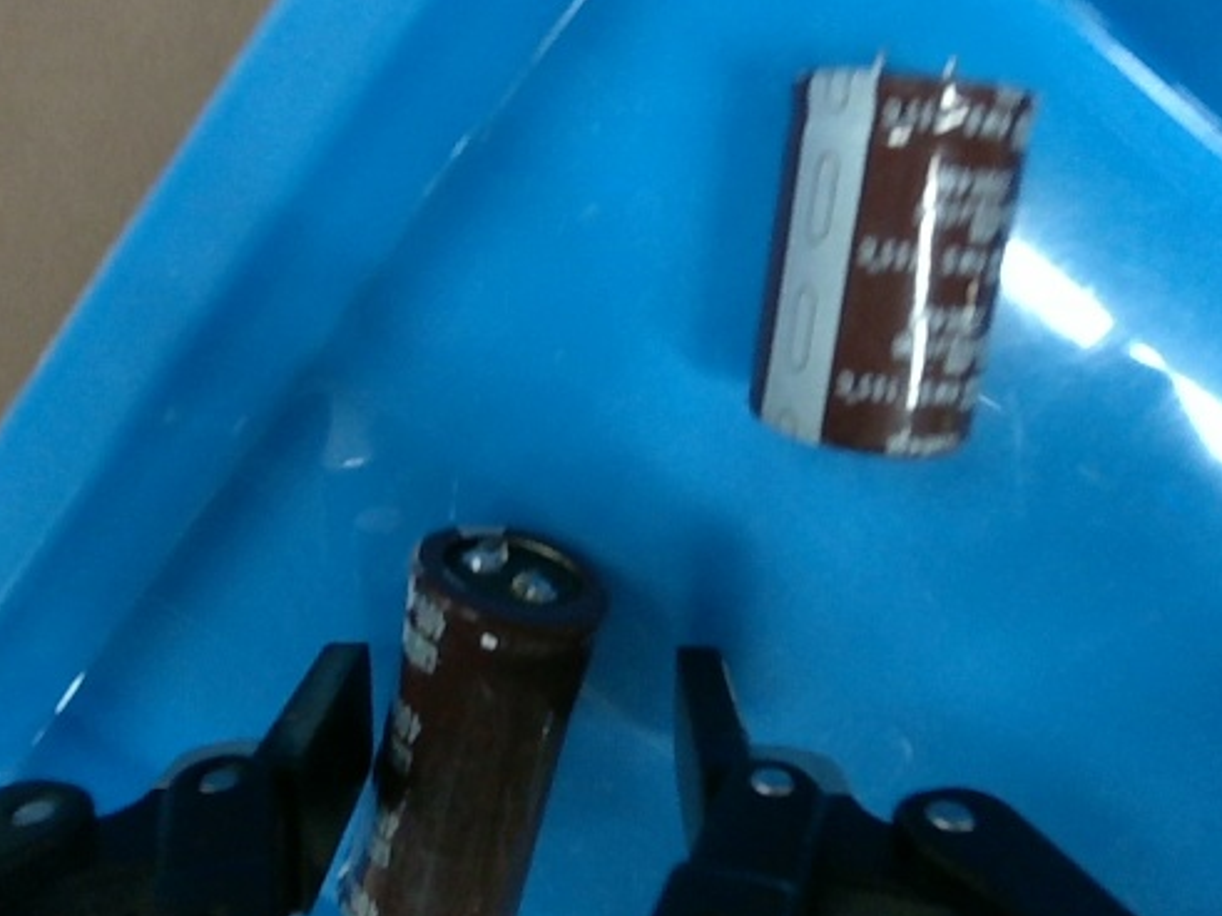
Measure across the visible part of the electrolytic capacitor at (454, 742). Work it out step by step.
Real size ≈ 2.4 cm
Edge pixels: (386, 728), (556, 764)
Apparent size = √((556 - 386)² + (764 - 728)²) = 174 px
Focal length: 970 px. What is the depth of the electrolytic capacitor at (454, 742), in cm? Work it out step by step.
Depth = focal length · real size / apparent size = 970 · 2.4 / 174 = 13.4 cm
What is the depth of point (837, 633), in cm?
15.5
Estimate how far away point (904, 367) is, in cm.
11.4
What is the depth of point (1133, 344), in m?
0.14
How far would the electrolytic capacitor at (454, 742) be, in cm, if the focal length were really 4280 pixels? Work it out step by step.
Depth = focal length · real size / apparent size = 4280 · 2.4 / 174 = 59.0 cm
